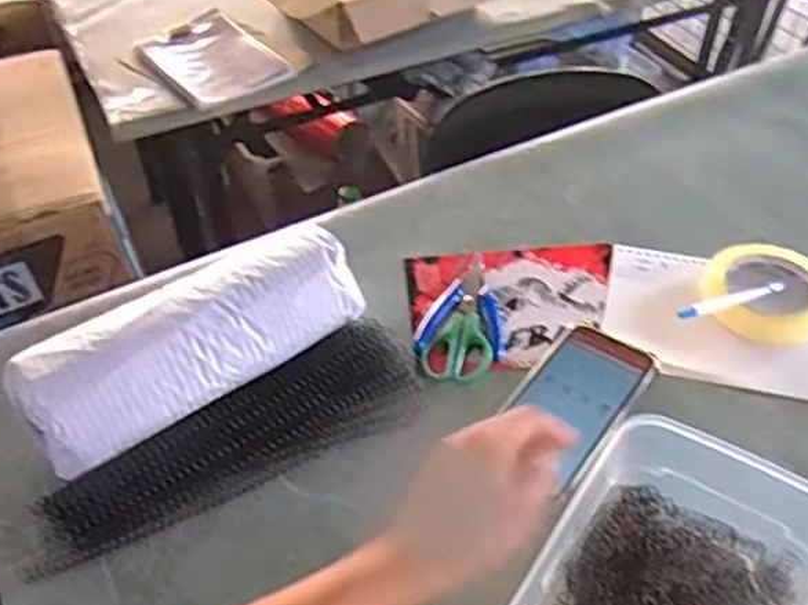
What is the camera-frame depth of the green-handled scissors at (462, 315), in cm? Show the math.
Edges: (470, 265), (485, 372)
Actual size parallel to the image plane ≈ 9.5 cm
Apparent size = √((485 - 470)² + (372 - 265)²) = 108 px
Focal length ≈ 810 px
Depth = focal length · actual size / apparent size = 810 · 9.5 / 108 = 71.2 cm
